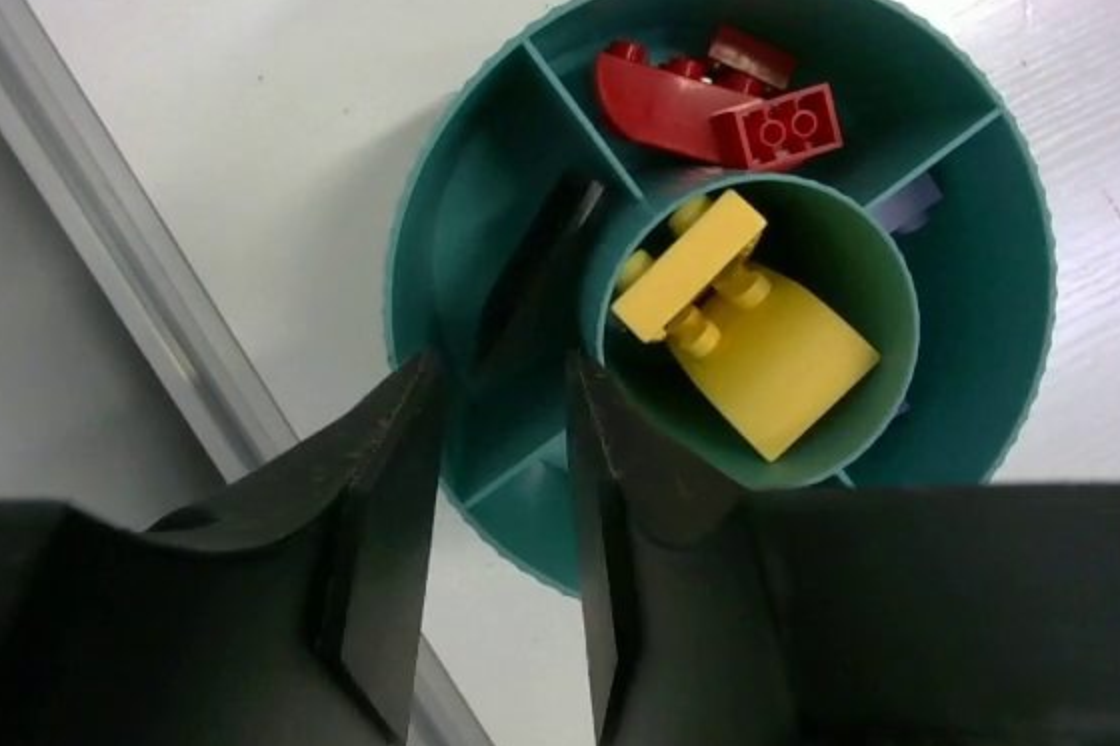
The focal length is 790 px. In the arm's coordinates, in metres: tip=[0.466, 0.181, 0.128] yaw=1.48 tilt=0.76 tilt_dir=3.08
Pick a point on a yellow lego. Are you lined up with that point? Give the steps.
Yellow lego: pixel (759, 345)
Spot straight below the gripper: (519, 317)
Error right in the image ≈ 0.052 m
Error up in the image ≈ 0.003 m
Image right, in the arm's axes = (cos(yaw), sin(yaw)) = (cos(1.48), sin(1.48)) = (0.091, 0.996)
Image up, in the arm's axes = (-sin(yaw), cos(yaw)) = (-0.996, 0.091)
Move = error right × image right + error up × image up = 0.052 × (0.091, 0.996) + 0.003 × (-0.996, 0.091) = (0.002, 0.052) m
New position = tip + move = (0.466, 0.181) + (0.002, 0.052) = (0.468, 0.233) m
Length of the move = √(0.002² + 0.052²) = 0.052 m
Lined up (within 0.02 m)? 0.052 ≥ 0.02, so no
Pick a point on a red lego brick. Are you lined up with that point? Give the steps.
Red lego brick: pixel (777, 135)
Spot straight below the gripper: (519, 317)
Error right in the image ≈ 0.064 m
Error up in the image ≈ 0.047 m
Image right, in the arm's axes = (cos(yaw), sin(yaw)) = (cos(1.48), sin(1.48)) = (0.091, 0.996)
Image up, in the arm's axes = (-sin(yaw), cos(yaw)) = (-0.996, 0.091)
Move = error right × image right + error up × image up = 0.064 × (0.091, 0.996) + 0.047 × (-0.996, 0.091) = (-0.041, 0.068) m
New position = tip + move = (0.466, 0.181) + (-0.041, 0.068) = (0.425, 0.249) m
Length of the move = √((-0.041)² + 0.068²) = 0.079 m
Lined up (within 0.02 m)? 0.079 ≥ 0.02, so no
